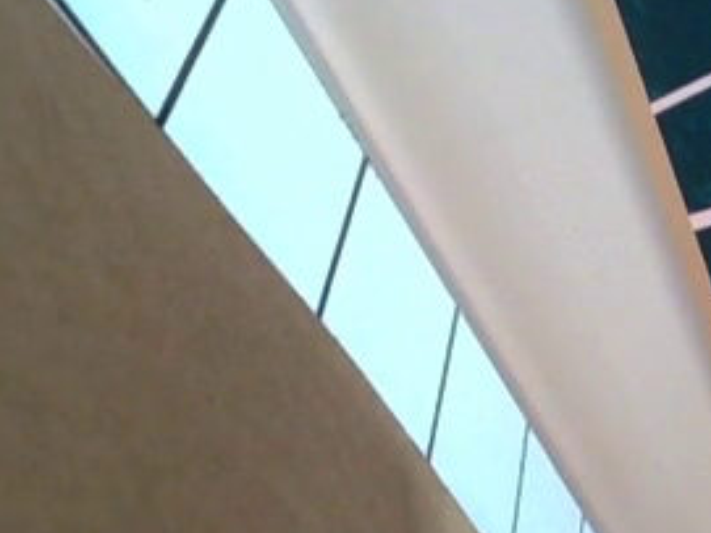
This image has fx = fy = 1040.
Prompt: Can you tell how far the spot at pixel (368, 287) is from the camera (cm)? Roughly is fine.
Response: The picture puts the spot at pixel (368, 287) at a depth of 43 centimeters.

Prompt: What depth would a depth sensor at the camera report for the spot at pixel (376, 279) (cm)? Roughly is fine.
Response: The distance from the camera to the spot at pixel (376, 279) comes out to 44 centimeters.

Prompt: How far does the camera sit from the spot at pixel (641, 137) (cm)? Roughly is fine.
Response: Looking through the camera, the spot at pixel (641, 137) is about 47 centimeters away.

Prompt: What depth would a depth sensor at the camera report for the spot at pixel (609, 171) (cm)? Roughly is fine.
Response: The spot at pixel (609, 171) appears at a camera distance of 48 centimeters.

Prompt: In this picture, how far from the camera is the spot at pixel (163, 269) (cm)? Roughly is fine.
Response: From the lens, the spot at pixel (163, 269) is about 8 centimeters away.

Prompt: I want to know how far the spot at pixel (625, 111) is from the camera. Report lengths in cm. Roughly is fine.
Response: The distance between the lens and the spot at pixel (625, 111) is 46 centimeters.

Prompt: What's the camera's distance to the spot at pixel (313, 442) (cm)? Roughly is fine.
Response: The distance from the camera to the spot at pixel (313, 442) comes out to 8 centimeters.

